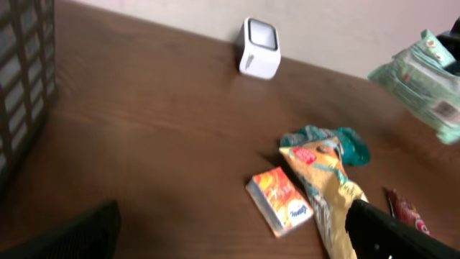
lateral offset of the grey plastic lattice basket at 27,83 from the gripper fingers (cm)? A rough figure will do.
18 to the left

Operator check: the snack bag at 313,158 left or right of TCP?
right

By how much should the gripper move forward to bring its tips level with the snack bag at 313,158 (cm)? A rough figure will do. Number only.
18

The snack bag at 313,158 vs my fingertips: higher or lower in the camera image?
higher

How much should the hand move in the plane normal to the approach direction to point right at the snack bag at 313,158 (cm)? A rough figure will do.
10 to the right, then 9 down

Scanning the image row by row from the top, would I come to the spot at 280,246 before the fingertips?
no

